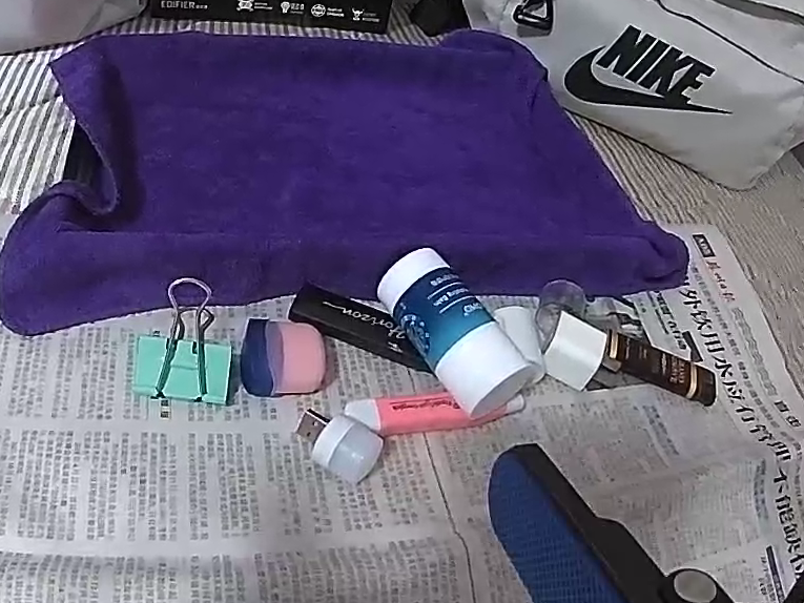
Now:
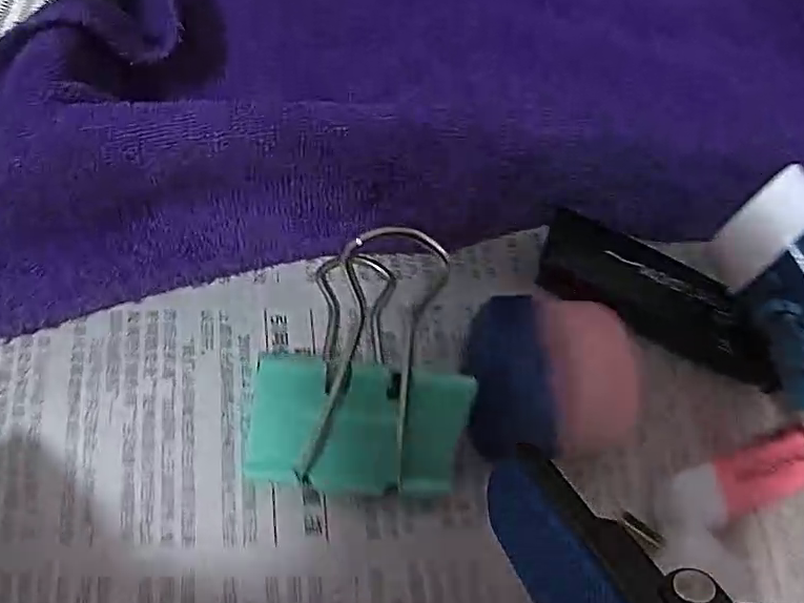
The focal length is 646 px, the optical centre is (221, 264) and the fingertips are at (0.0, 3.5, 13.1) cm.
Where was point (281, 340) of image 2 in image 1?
[156, 340]
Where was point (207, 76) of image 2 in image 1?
[134, 219]
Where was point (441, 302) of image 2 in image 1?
[234, 324]
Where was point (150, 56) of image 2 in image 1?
[103, 210]
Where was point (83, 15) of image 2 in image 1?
[72, 191]
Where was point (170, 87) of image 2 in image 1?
[114, 225]
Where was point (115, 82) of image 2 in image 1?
[87, 222]
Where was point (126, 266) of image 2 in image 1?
[90, 307]
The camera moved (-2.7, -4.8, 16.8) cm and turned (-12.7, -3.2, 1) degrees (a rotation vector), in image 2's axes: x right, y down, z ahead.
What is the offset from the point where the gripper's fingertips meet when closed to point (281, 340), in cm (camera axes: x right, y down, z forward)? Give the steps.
Match in image 1: (156, 340)
Lens distortion: small
Corrected for the turn = (156, 340) rotated by (12.7, 3.2, -1) degrees = (193, 197)
Shift in y = 197 - 340 = -143 px
Pixels from centre = 197 - 264 = -67 px
Depth = (focal length * move down - pixels from centre * move ahead) / shift = (646 * (-4.8) - (-67) * 16.8) / (-143) = (-3100.8 - (-1125.6)) / (-143) = -1975.2 / (-143) = 13.8 cm
Right of the camera = (x - centre x) * depth / focal length = (281 - 221) * 13.8 / 646 = 1.3 cm
Down from the camera = (y - centre y) * depth / focal length = (340 - 264) * 13.8 / 646 = 1.6 cm
Offset = (right, down, depth) - fingertips = (1.3, 1.6, 13.8) - (0.0, 3.5, 13.1) = (1.3, -1.9, 0.7) cm
Between the fingers? maybe
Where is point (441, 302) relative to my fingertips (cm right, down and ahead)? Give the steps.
Match in image 1: (234, 324)
Lens distortion: small
Corrected for the turn = (234, 324) rotated by (12.7, 3.2, -1) degrees = (270, 180)
Shift in x = 270 - 441 = -171 px
Pixels from centre = 270 - 221 = 49 px
Depth = (focal length * move right - pixels from centre * move ahead) / shift = (646 * (-2.7) - 49 * 16.8) / (-171) = (-1744.2 - 823.2) / (-171) = -2567.4 / (-171) = 15.0 cm
Right of the camera ~ 5.3 cm
Down from the camera ~ 0.9 cm
Offset = (right, down, depth) - fingertips = (5.3, 0.9, 15.0) - (0.0, 3.5, 13.1) = (5.3, -2.6, 1.9) cm
Between the fingers? no
